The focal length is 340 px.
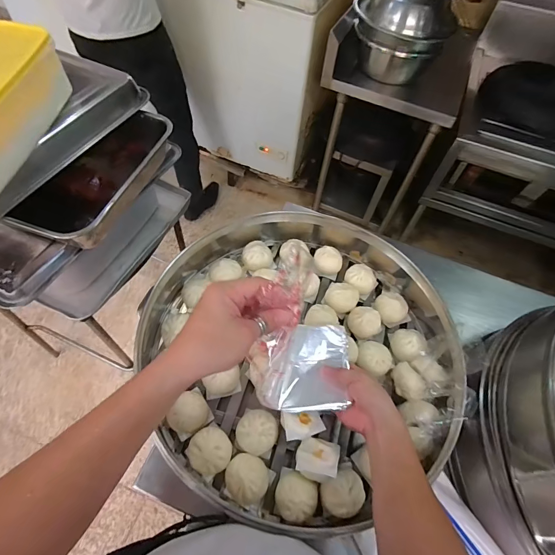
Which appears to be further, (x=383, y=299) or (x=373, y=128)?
(x=373, y=128)

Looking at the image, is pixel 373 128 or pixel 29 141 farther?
pixel 373 128

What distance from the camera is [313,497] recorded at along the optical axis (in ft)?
1.674

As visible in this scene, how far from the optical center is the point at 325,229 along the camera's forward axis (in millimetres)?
818

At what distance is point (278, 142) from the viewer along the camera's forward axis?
179.7 centimetres

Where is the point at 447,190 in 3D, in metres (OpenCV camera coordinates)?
(0.750, -0.382, 1.499)

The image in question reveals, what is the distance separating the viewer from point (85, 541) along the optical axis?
1.196 m

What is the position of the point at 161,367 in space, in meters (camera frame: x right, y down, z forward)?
(-0.107, 0.084, 0.315)

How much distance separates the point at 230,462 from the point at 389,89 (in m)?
1.462

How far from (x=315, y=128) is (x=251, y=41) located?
0.554 metres

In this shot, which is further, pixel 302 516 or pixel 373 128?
pixel 373 128

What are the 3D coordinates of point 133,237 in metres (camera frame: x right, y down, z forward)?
(-0.374, -0.104, 0.884)

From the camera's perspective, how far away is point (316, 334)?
1.983 ft

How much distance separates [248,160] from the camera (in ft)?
6.369

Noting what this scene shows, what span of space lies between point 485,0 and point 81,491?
2.259m

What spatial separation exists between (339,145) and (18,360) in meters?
1.771

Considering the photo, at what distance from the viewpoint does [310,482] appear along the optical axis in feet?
1.711

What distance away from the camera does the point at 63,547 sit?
0.308m

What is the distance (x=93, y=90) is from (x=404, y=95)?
1.201 metres

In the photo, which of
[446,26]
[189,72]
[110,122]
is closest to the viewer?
[110,122]

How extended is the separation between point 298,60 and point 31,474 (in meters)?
1.603

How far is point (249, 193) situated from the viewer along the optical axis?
2.228m

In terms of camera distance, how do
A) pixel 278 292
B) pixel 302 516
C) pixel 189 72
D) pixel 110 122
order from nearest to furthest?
1. pixel 278 292
2. pixel 302 516
3. pixel 110 122
4. pixel 189 72
